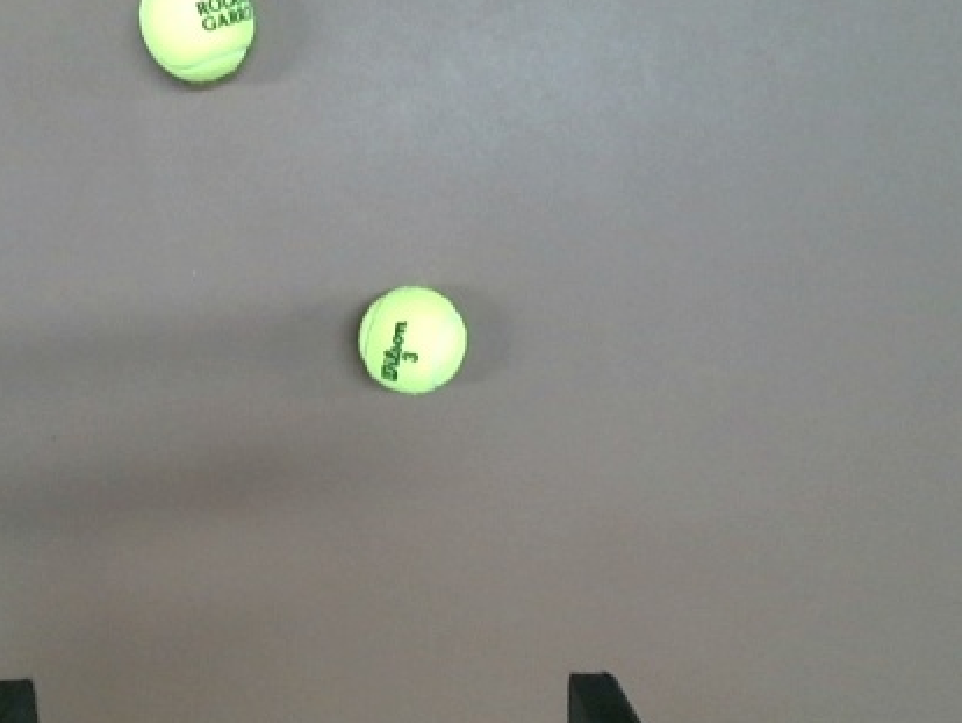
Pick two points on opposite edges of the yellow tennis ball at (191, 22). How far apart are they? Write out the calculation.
Actual size ~ 6.5 cm
Endpoints: (144, 40), (246, 2)
Size in pixels = sqrt((246 - 144)**2 + (40 - 2)**2) = 109 px
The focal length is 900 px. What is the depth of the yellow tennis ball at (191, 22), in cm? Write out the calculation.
Depth = focal length * actual size / size in pixels = 900 * 6.5 / 109 = 53.7 cm
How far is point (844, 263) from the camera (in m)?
0.60
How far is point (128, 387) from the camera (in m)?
0.62
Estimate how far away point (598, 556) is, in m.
0.65
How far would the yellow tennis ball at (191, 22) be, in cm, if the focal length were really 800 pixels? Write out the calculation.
Depth = focal length * actual size / size in pixels = 800 * 6.5 / 109 = 47.7 cm
